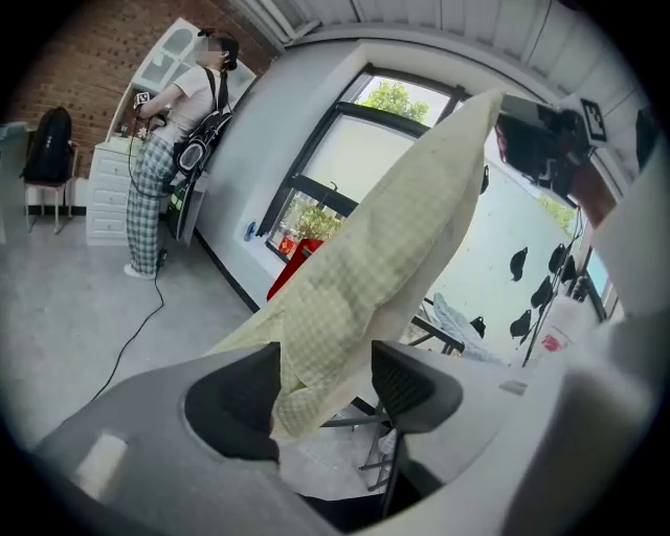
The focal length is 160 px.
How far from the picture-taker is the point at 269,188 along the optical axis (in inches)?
49.75

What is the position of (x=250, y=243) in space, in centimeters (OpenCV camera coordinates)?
(-72.6, -20.4, 134.2)

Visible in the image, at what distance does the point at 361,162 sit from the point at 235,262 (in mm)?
1337

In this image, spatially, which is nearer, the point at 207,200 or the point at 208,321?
the point at 208,321

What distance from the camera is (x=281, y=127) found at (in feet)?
3.321

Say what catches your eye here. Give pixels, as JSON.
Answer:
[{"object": "cloth", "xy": [387, 251]}]

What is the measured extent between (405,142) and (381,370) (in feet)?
4.789

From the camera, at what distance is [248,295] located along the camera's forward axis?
1.202 metres

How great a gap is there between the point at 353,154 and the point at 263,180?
770 mm

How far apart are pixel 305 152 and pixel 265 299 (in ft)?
4.295

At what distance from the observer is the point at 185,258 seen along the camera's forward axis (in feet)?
3.879

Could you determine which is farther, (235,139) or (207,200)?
(207,200)

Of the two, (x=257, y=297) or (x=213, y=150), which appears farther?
(x=213, y=150)

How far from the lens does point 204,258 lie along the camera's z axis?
53.59 inches

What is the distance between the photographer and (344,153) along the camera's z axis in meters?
1.160

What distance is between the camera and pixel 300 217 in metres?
1.422

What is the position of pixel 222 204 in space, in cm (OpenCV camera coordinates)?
(-104.4, -59.1, 130.0)

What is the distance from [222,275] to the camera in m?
1.329
